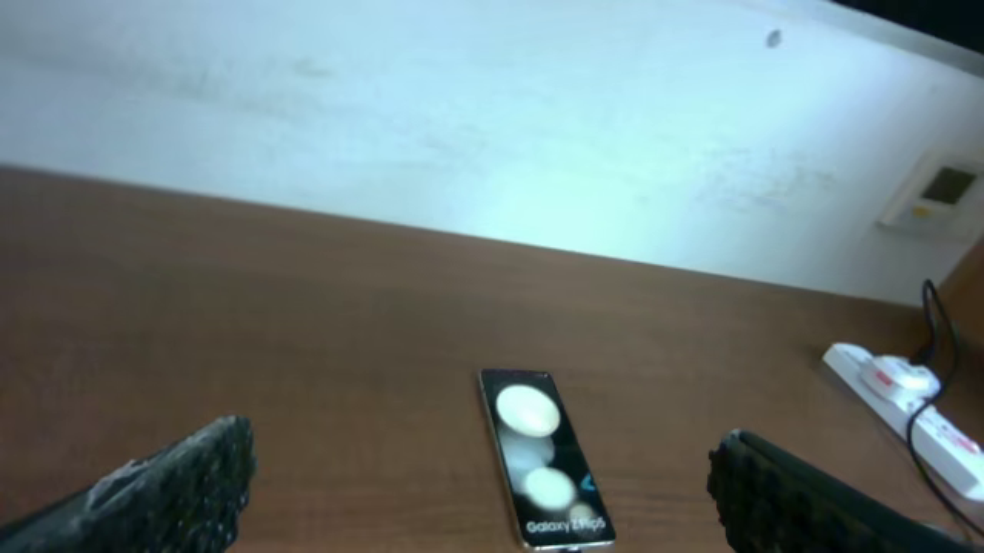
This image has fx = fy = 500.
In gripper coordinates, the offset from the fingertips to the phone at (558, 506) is 4.8 cm right, 23.4 cm down and 17.9 cm forward.
